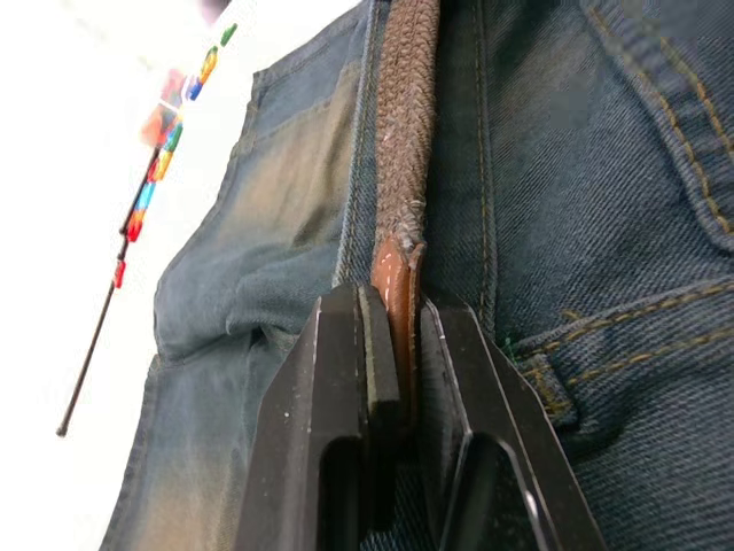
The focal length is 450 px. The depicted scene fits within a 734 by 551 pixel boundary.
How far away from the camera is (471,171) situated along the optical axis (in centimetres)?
11.8

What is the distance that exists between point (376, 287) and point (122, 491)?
1.152 ft

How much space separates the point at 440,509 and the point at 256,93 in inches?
16.07

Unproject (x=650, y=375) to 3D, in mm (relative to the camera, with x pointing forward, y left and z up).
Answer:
(73, -47, -16)

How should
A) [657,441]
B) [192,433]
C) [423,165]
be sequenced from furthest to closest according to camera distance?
[192,433] > [423,165] > [657,441]

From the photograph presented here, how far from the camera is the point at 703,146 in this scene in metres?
0.084

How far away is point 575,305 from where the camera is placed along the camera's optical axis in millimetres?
88

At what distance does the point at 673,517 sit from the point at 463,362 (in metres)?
0.041

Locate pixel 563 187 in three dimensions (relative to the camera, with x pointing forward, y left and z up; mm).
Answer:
(103, -46, 20)

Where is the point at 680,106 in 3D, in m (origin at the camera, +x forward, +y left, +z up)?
(0.090, -0.065, 0.035)

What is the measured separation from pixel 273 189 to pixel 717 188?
26.7 centimetres

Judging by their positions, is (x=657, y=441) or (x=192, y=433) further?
(x=192, y=433)

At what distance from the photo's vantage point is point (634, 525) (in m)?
0.070

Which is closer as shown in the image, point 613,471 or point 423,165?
point 613,471

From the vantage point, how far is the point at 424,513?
73mm

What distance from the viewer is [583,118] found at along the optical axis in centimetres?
10.9

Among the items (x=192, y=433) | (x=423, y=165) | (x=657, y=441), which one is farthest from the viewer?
(x=192, y=433)

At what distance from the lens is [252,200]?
1.083 ft

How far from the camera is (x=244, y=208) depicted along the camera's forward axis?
33.5 centimetres

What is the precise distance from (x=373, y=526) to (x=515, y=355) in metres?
0.044

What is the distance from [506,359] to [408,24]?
101 mm

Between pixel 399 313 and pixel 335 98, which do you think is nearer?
pixel 399 313

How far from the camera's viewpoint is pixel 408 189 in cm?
9.2
